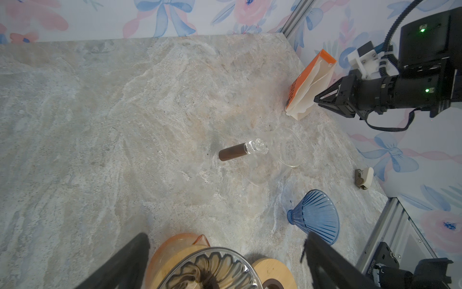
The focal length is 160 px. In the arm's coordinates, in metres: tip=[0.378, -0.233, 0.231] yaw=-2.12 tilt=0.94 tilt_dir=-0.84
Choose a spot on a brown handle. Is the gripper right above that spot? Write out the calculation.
Brown handle: pixel (234, 152)
Spot straight below the gripper: (179, 231)
Gap right in the image ≈ 0.077 m
Gap up in the image ≈ 0.122 m
Image right, in the arm's axes = (cos(yaw), sin(yaw)) = (cos(-2.12), sin(-2.12)) = (-0.522, -0.853)
Image up, in the arm's axes = (-sin(yaw), cos(yaw)) = (0.853, -0.522)
Move = gap right · image right + gap up · image up = 0.077 · (-0.522, -0.853) + 0.122 · (0.853, -0.522) = (0.064, -0.129) m
Target = tip + move = (0.378, -0.233) + (0.064, -0.129) = (0.442, -0.362) m
Distance to move = √(0.064² + (-0.129)²) = 0.144 m
Lined up (within 0.02 m)? 0.144 ≥ 0.02, so no
